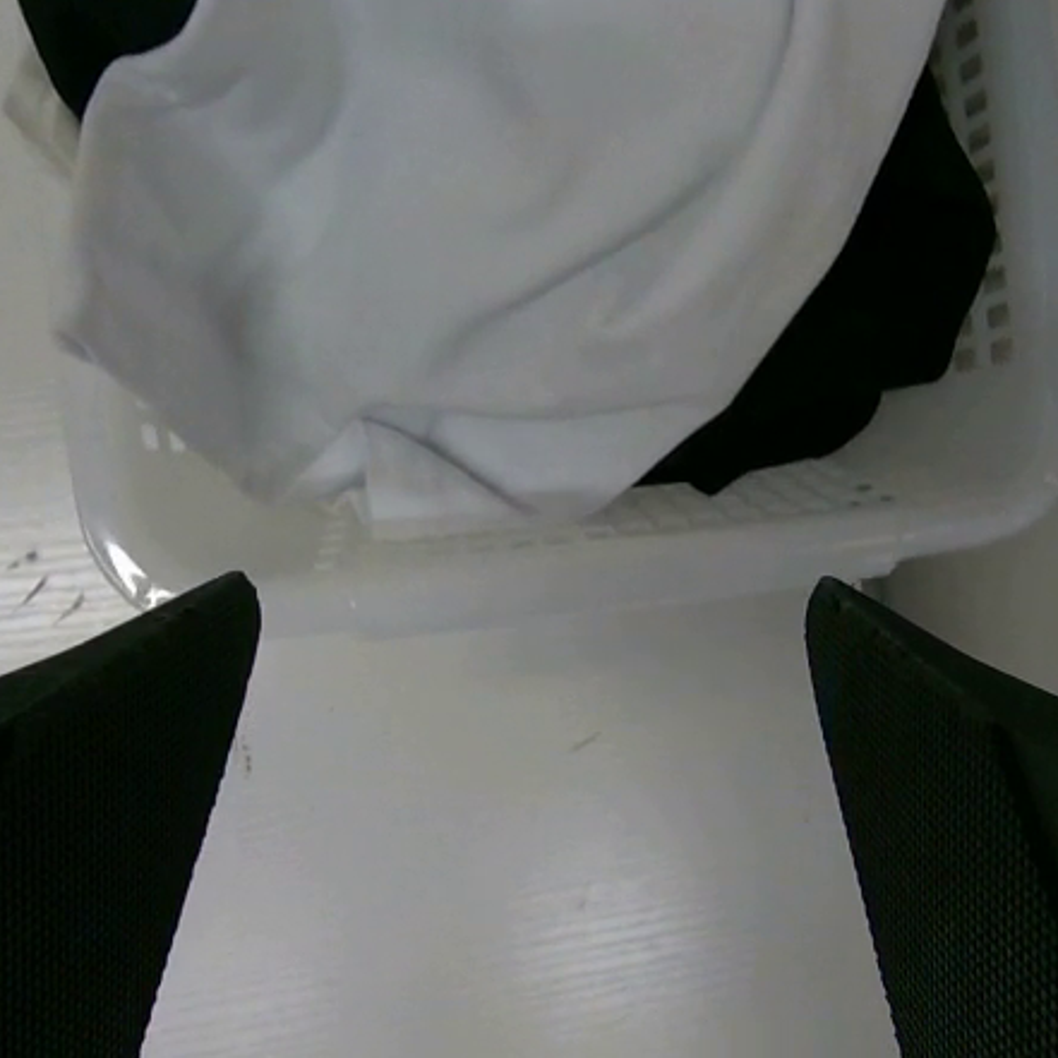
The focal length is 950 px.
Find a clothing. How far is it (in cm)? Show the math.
Location: (478, 193)
Edge pixels: (75, 217), (852, 217)
Span in pixels = 852 - 75 = 777 px
Real span ≈ 18.5 cm
Distance = focal length * real span / span in pixels = 950 * 18.5 / 777 = 22.6 cm
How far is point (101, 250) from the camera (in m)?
0.21
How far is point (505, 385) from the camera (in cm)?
25.1
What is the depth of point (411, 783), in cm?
33.2
